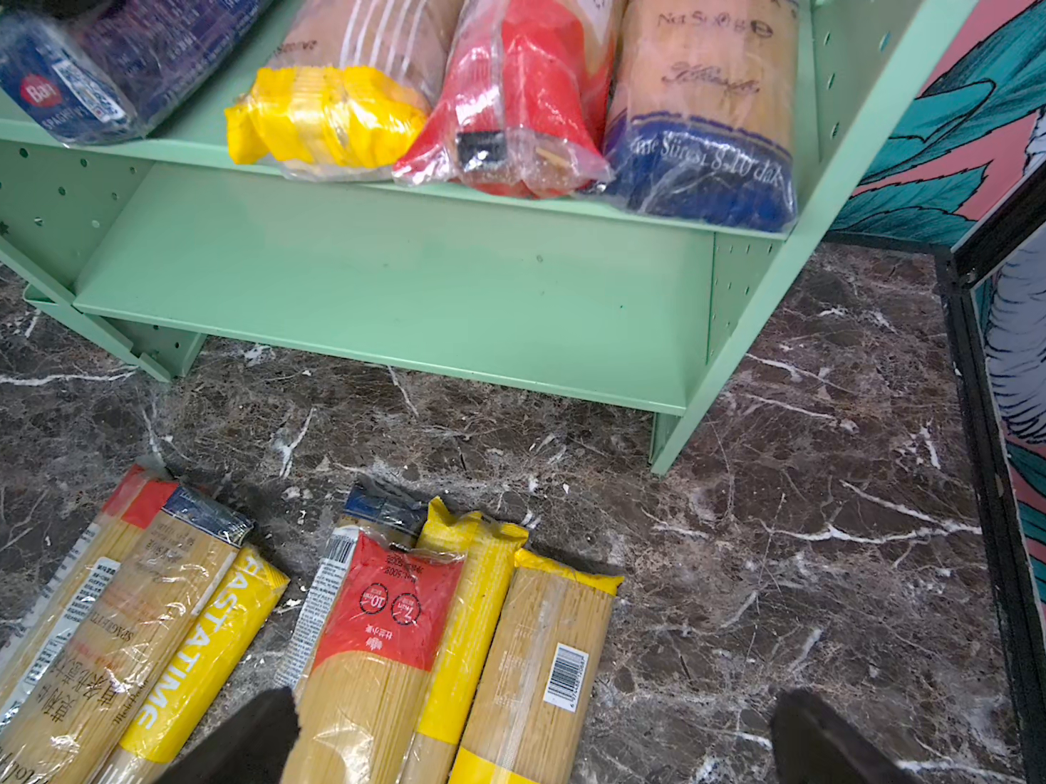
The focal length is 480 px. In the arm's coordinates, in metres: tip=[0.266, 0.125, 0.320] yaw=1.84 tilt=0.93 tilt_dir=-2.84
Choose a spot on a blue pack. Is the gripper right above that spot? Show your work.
Blue pack: at (97, 72)
Going straight down, the gripper lands at: (545, 701)
Error right in the image ≈ -0.159 m
Error up in the image ≈ 0.201 m
Image right, in the arm's axes = (cos(yaw), sin(yaw)) = (cos(1.84), sin(1.84)) = (-0.266, 0.964)
Image up, in the arm's axes = (-sin(yaw), cos(yaw)) = (-0.964, -0.266)
Move = error right × image right + error up × image up = -0.159 × (-0.266, 0.964) + 0.201 × (-0.964, -0.266) = (-0.151, -0.207) m
Target = tip + move = (0.266, 0.125) + (-0.151, -0.207) = (0.115, -0.082) m
Length of the move = √((-0.151)² + (-0.207)²) = 0.256 m
Lined up (within 0.02 m)? 0.256 ≥ 0.02, so no
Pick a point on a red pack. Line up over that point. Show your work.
Red pack: at (510, 137)
Going straight down, the gripper lands at: (545, 701)
Error right in the image ≈ -0.005 m
Error up in the image ≈ 0.160 m
Image right, in the arm's axes = (cos(yaw), sin(yaw)) = (cos(1.84), sin(1.84)) = (-0.266, 0.964)
Image up, in the arm's axes = (-sin(yaw), cos(yaw)) = (-0.964, -0.266)
Move = error right × image right + error up × image up = -0.005 × (-0.266, 0.964) + 0.160 × (-0.964, -0.266) = (-0.153, -0.047) m
Target = tip + move = (0.266, 0.125) + (-0.153, -0.047) = (0.113, 0.078) m
Length of the move = √((-0.153)² + (-0.047)²) = 0.160 m
Already lined up (within 0.02 m)? 0.160 ≥ 0.02, so no
